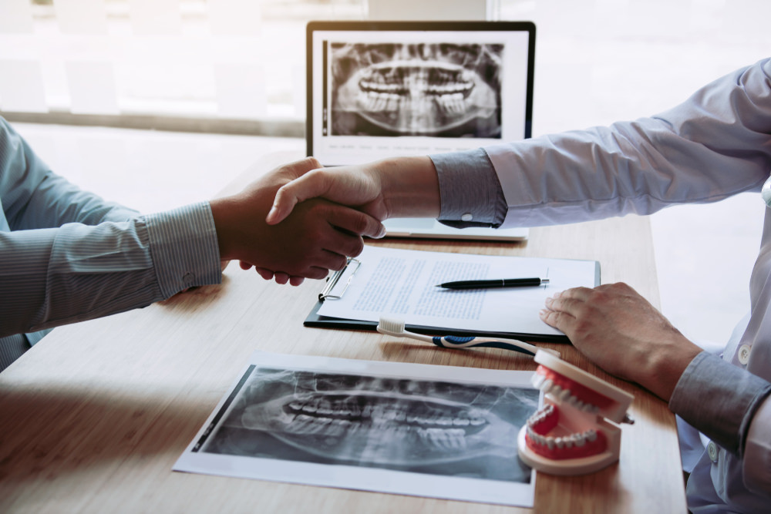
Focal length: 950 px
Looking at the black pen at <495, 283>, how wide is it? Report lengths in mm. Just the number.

10

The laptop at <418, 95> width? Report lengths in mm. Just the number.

325

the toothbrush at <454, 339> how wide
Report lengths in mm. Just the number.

11

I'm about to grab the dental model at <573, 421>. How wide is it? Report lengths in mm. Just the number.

90

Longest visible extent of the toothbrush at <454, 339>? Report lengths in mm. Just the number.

168

